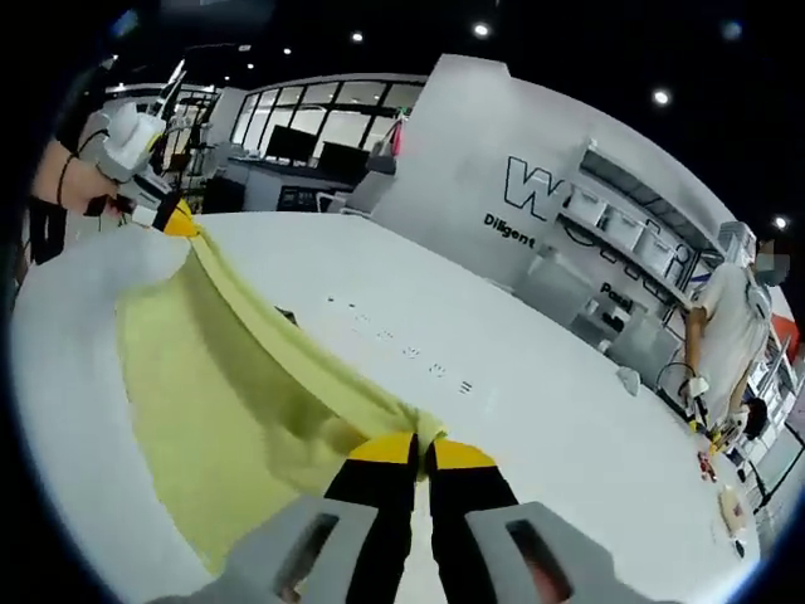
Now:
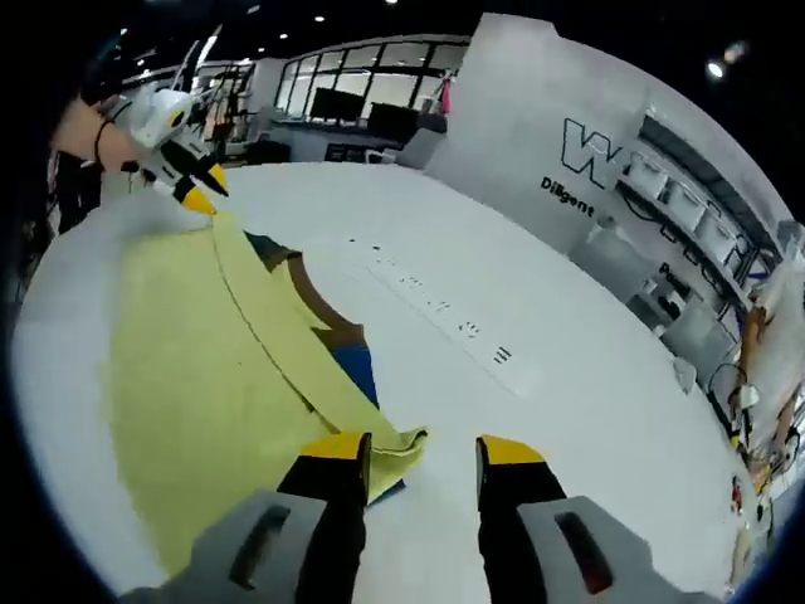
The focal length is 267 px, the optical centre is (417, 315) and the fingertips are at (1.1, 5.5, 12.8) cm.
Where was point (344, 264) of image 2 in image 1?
[328, 323]
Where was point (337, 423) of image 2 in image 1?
[366, 432]
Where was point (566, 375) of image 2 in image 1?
[520, 396]
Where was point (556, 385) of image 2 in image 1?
[513, 405]
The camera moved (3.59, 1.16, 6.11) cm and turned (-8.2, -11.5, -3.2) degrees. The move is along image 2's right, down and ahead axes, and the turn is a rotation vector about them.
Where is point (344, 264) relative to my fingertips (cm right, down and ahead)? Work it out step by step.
Same point in image 1: (328, 323)
Lens distortion: small
With the camera's turn undone = (328, 323) rotated by (8.2, 11.5, 3.2) degrees = (385, 282)
Shift in x = 385 - 344 = 41 px
Pixels from centre = 385 - 417 = -32 px
Depth = (focal length * move right - pixels from centre * move ahead) / shift = (267 * 3.59 - (-32) * 6.11) / 41 = (958.53 - (-195.52)) / 41 = 1154.05 / 41 = 28.1 cm
Right of the camera ~ -8.1 cm
Down from the camera ~ -5.6 cm
Offset = (right, down, depth) - fingertips = (-8.1, -5.6, 28.1) - (1.1, 5.5, 12.8) = (-9.2, -11.1, 15.3) cm
Between the fingers? no
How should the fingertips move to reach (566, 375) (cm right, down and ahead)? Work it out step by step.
Same point in image 1: (520, 396)
Lens distortion: too large to triangulate
Depth by eye ~ 26.5 cm
Right of the camera ~ 17.0 cm
Down from the camera ~ 6.9 cm
Offset = (right, down, depth) - fingertips = (17.0, 6.9, 26.5) - (1.1, 5.5, 12.8) = (15.9, 1.4, 13.7) cm
Between the fingers? no
